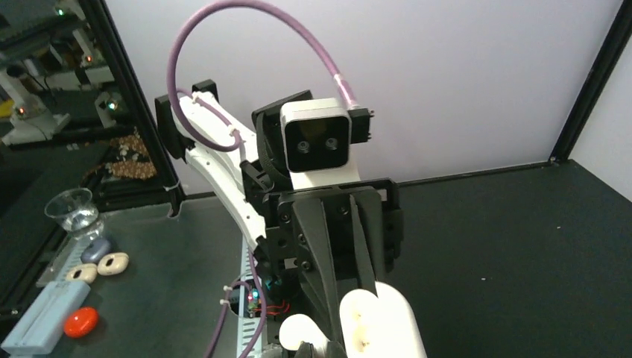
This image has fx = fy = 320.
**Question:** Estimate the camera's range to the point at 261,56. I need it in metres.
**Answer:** around 0.637 m

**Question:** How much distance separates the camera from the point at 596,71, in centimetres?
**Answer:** around 73.1 cm

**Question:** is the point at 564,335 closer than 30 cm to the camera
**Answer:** nope

